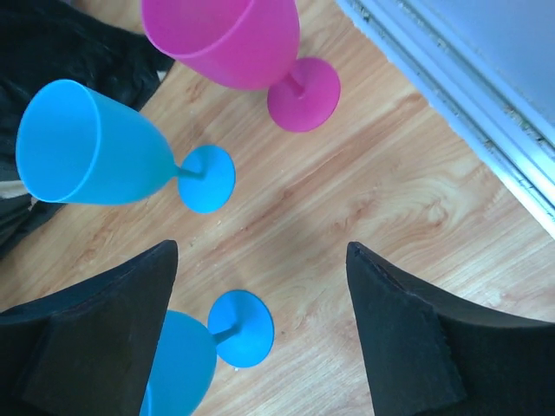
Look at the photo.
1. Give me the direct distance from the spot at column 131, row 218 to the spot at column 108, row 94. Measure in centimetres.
14.6
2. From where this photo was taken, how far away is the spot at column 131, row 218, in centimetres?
40.9
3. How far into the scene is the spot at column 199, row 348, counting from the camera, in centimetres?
21.6
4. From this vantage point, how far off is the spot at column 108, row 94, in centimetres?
37.8
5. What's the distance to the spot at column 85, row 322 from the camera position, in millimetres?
77
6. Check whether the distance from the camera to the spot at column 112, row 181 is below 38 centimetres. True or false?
true
